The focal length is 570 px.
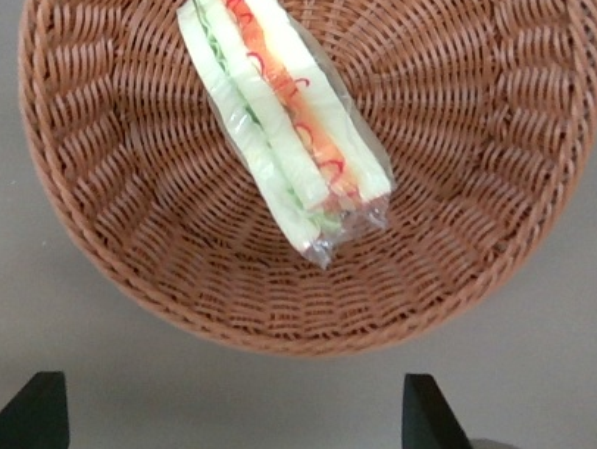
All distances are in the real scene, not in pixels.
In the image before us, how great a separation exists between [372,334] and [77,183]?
18.6 cm

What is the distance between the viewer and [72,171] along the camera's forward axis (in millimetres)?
300

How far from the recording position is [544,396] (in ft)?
1.398

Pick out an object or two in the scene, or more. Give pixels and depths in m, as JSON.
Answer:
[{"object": "sandwich", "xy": [286, 125], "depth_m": 0.239}, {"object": "basket", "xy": [484, 59], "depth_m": 0.316}]

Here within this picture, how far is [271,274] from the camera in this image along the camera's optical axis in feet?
1.194

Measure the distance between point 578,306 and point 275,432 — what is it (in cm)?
23.4

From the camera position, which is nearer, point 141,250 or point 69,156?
point 69,156

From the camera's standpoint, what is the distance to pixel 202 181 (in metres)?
0.340

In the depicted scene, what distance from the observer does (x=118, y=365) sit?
0.406 metres

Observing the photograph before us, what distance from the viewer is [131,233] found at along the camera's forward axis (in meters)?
0.328

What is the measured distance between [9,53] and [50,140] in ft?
0.252

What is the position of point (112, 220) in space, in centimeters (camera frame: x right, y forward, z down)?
(-10.6, 32.0, -0.3)

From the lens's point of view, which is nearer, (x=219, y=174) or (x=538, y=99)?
(x=538, y=99)

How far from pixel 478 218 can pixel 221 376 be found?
21.0cm

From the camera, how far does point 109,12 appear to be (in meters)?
0.296

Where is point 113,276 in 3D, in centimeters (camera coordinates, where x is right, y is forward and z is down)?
(-10.4, 32.0, 2.9)

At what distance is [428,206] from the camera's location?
0.349 meters

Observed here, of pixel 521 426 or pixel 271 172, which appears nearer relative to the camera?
pixel 271 172
